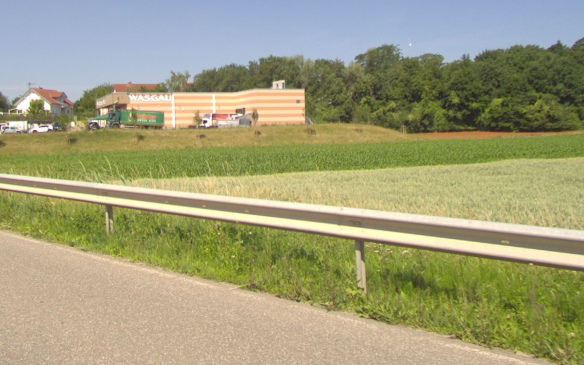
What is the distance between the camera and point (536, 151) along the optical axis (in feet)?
184

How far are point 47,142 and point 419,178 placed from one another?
63.8 m

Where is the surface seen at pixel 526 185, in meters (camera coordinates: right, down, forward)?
(8.20, 0.02, 20.96)

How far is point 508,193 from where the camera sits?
18.7 metres

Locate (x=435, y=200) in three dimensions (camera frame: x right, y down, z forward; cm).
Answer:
(408, 47, 1671)

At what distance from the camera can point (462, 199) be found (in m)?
17.1

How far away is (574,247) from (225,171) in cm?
2727

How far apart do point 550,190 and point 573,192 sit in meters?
0.66

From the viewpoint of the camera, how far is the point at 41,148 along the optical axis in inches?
2859

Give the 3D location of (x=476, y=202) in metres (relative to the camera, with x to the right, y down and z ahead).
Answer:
(4.84, 0.48, 15.61)

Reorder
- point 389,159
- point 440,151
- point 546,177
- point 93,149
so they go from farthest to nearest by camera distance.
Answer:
point 93,149 → point 440,151 → point 389,159 → point 546,177

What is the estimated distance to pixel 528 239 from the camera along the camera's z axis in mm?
12141

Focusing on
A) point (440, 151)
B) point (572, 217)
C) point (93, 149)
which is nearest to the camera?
point (572, 217)

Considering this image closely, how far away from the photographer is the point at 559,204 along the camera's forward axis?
16222 mm

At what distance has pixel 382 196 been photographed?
17.7 m

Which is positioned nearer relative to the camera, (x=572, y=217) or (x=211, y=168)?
(x=572, y=217)

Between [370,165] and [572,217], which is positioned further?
[370,165]

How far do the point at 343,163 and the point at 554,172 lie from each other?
19046 mm

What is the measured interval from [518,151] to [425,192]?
1590 inches

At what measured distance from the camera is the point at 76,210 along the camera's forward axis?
9553 millimetres

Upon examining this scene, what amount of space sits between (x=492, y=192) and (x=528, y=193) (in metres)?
1.03

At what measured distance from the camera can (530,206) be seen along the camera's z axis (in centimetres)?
1475

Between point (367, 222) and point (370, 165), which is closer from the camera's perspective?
point (367, 222)
